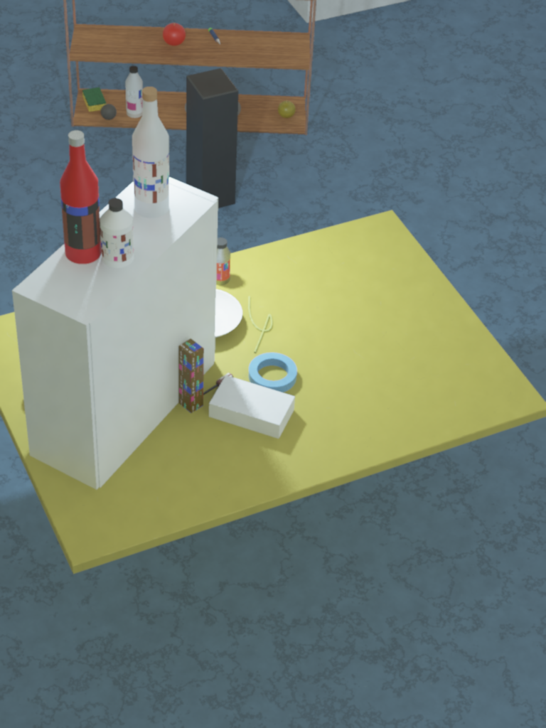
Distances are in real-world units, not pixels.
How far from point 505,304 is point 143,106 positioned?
6.655 feet

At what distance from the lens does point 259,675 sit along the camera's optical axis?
380.7cm

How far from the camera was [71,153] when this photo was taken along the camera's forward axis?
2.98 m

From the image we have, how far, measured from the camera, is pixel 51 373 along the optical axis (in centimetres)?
318.9

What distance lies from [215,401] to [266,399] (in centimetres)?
11.9

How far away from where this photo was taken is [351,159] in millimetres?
5326

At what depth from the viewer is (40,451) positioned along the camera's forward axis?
11.166 ft

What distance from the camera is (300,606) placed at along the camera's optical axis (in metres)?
3.96

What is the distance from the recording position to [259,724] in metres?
3.71

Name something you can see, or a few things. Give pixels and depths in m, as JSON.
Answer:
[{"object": "bottle", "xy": [116, 235], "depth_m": 3.083}]

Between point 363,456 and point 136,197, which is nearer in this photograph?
point 136,197

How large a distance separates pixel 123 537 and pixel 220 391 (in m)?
0.45

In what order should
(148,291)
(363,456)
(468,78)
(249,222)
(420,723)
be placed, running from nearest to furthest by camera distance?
(148,291) < (363,456) < (420,723) < (249,222) < (468,78)

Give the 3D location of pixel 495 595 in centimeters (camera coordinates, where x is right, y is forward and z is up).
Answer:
(58.9, 401.4, -61.1)

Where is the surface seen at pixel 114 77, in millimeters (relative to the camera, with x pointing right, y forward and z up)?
(-587, 5618, 1058)

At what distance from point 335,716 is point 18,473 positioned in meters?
1.15

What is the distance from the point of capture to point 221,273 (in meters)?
3.84

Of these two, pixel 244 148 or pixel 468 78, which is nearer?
pixel 244 148
